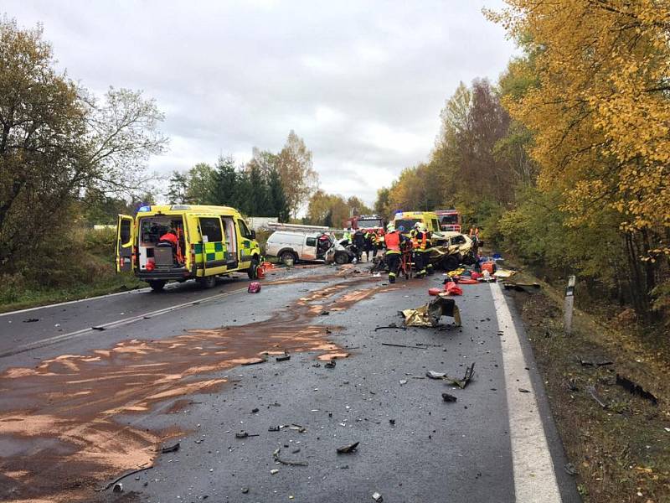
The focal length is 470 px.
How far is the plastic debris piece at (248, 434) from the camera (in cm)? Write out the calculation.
Edges: (234, 435), (259, 435)
Real size ≈ 18.6 cm
Size in pixels = 259 − 234 = 25 px
Depth = focal length × real size / size in pixels = 470 × 18.6 / 25 = 349.7 cm
